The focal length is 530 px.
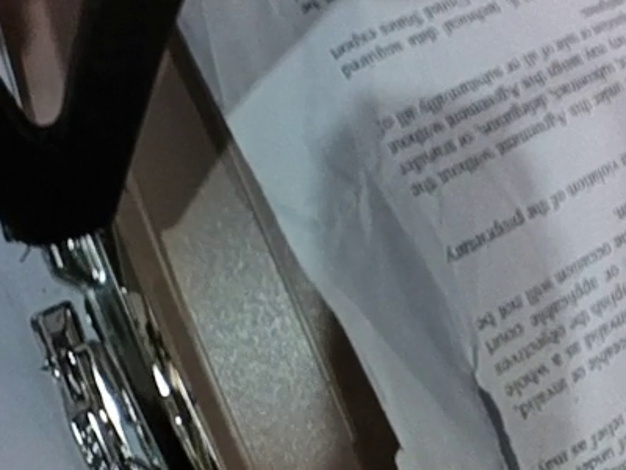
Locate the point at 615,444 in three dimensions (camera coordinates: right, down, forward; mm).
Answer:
(59, 39, 86)

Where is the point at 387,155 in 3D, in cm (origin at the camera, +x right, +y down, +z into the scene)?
(1.3, -1.4, 9.5)

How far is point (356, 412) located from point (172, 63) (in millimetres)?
77

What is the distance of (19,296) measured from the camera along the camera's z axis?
0.321 feet

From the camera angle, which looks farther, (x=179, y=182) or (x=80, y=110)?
(x=179, y=182)

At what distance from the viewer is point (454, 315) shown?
9.0 centimetres

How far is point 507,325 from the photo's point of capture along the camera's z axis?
0.090m

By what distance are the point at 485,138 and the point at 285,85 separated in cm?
3.9

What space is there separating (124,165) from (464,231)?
0.058 m

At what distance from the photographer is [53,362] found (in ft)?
0.315

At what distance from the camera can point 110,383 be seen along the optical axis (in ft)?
0.312

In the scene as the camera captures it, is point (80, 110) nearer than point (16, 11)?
Yes

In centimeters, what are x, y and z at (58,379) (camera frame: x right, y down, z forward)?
(-5.1, 2.9, 9.6)

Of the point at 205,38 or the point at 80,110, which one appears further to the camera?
the point at 205,38

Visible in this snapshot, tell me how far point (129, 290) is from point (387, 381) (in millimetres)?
50

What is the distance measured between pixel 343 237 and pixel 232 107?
1.31 inches

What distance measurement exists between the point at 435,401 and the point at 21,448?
8.5cm

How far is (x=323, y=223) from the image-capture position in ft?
0.307

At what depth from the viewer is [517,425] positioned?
0.288 feet

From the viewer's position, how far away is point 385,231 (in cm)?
9.2

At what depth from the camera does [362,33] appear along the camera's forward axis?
3.87 inches
